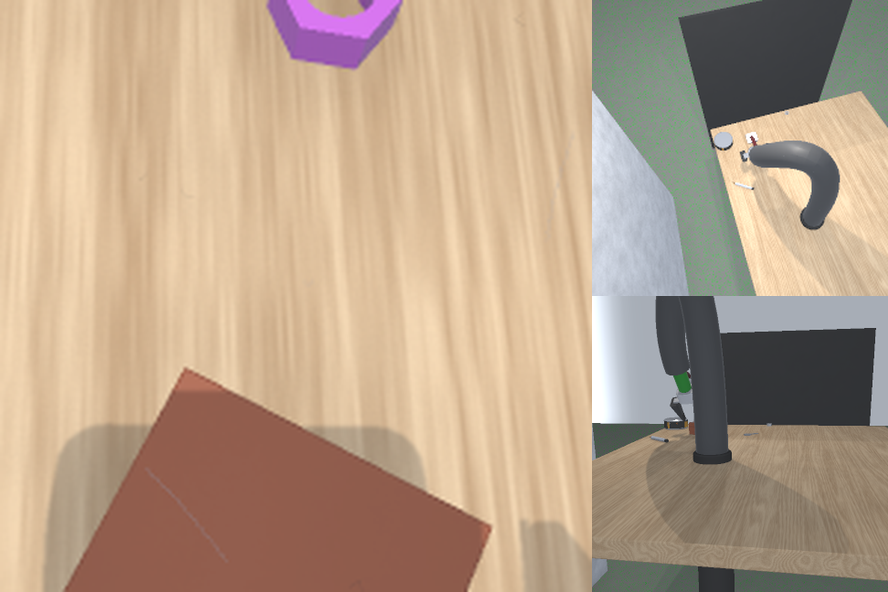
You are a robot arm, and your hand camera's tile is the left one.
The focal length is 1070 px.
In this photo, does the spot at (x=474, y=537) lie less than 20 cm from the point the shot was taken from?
yes
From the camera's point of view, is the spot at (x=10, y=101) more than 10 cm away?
yes
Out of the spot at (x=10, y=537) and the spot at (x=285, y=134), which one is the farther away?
When the spot at (x=10, y=537) and the spot at (x=285, y=134) are compared by camera distance, the farther is the spot at (x=285, y=134).
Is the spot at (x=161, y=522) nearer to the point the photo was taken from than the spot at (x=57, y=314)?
yes
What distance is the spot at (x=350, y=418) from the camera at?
Seen from the camera, the spot at (x=350, y=418) lies at a depth of 16.4 cm.
